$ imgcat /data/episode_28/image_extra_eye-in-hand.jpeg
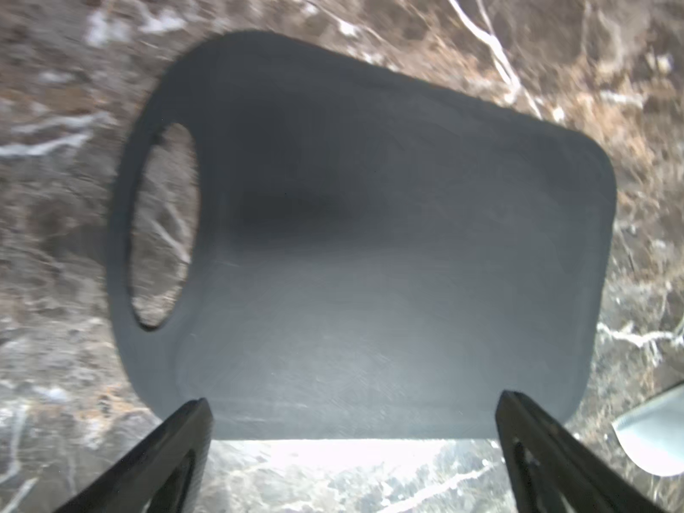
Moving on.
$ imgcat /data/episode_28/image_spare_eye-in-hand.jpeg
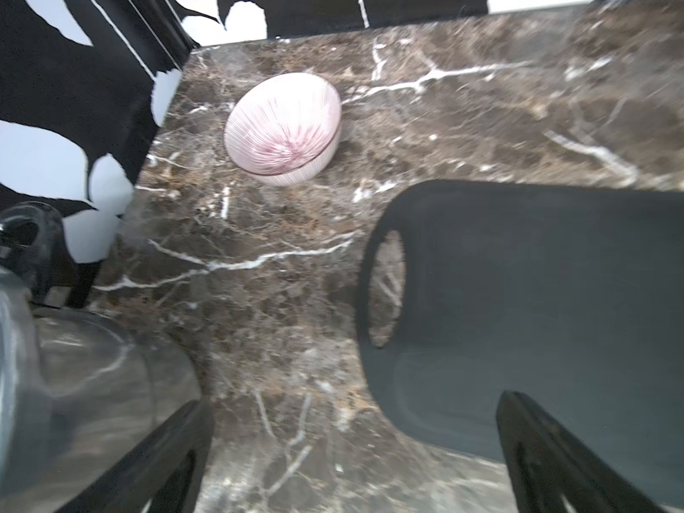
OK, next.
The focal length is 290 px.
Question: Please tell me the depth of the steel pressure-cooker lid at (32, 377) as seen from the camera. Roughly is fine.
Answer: 14 cm

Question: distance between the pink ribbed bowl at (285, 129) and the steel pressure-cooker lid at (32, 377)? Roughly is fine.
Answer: 27 cm

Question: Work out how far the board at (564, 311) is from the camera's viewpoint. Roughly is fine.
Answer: 22 cm

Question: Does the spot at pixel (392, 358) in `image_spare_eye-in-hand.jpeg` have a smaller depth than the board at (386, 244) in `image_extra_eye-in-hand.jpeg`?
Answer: no

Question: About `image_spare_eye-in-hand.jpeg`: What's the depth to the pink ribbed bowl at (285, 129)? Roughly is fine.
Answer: 31 cm

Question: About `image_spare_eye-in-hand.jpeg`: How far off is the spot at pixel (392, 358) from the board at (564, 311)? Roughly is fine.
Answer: 14 cm

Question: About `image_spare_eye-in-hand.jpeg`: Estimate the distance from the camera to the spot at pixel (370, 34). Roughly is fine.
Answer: 37 cm

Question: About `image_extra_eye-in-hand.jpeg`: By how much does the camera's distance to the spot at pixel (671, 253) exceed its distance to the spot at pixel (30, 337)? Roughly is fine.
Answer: 9 cm

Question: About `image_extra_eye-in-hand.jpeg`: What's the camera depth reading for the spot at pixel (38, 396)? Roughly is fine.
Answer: 15 cm

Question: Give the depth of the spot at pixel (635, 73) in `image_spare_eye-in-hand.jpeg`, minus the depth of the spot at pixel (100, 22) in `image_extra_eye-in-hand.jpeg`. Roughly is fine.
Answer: 14 cm

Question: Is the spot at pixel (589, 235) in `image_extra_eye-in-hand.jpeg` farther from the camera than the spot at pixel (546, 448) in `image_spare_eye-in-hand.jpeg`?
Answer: yes

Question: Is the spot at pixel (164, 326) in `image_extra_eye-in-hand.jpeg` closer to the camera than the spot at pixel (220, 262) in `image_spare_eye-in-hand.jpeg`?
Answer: yes

